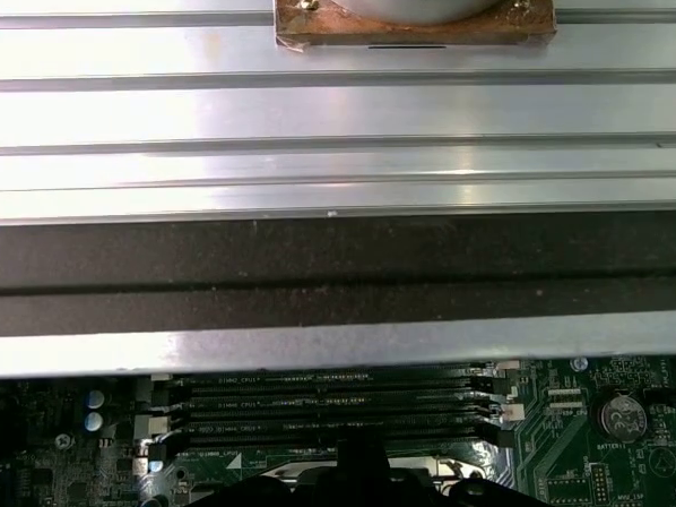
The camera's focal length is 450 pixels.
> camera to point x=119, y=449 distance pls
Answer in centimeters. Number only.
18.6
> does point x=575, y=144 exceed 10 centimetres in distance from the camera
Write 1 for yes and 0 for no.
1
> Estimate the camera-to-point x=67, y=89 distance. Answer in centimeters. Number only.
24.3
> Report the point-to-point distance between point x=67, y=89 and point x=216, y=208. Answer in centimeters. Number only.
10.7
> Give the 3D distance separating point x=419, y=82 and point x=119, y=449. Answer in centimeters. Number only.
24.0
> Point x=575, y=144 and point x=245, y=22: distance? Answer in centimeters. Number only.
20.0
